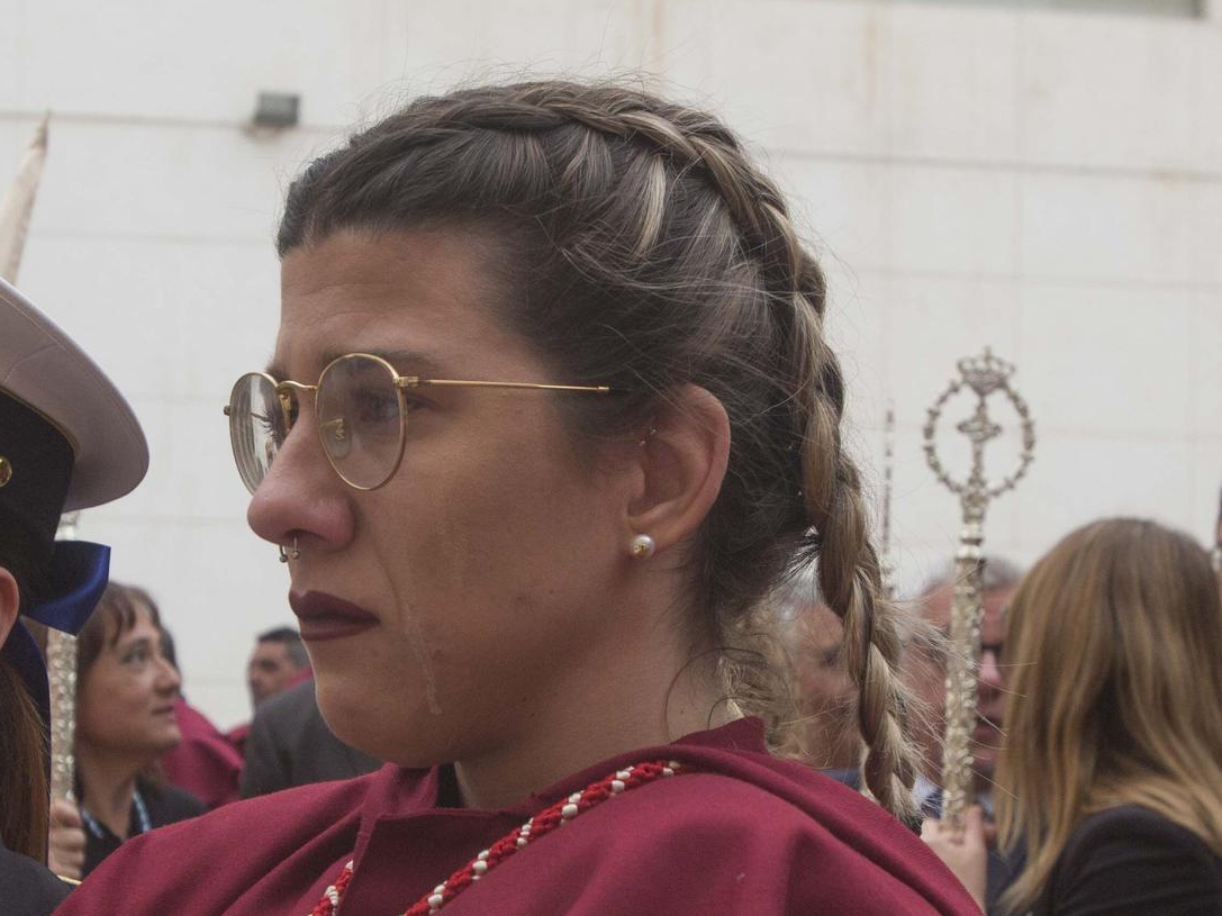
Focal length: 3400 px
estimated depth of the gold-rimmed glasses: 45.9 in
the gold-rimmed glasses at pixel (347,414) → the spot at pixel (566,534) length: 3.4 in
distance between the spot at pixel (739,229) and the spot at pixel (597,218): 3.0 in
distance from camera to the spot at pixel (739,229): 48.8 in
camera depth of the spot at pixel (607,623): 46.7 in
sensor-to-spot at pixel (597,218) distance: 46.8 in
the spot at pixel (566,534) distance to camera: 46.1 in
